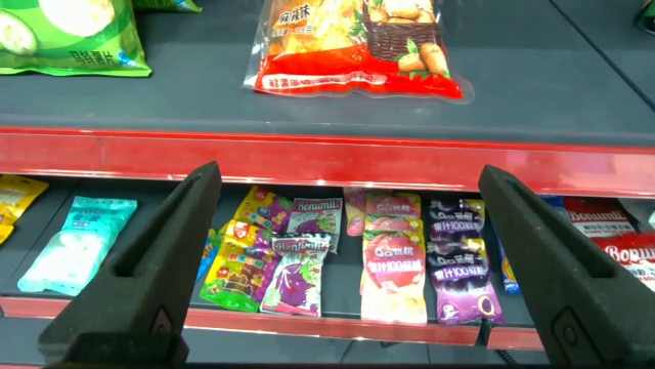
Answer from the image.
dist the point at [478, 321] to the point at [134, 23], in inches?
Approximately 25.3 in.
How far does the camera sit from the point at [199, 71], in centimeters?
Approximately 32.3 cm.
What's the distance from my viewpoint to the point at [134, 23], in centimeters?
Approximately 33.4 cm.
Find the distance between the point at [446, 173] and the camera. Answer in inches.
Approximately 10.5 in.
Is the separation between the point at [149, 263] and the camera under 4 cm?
No.
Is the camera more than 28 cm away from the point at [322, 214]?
Yes.
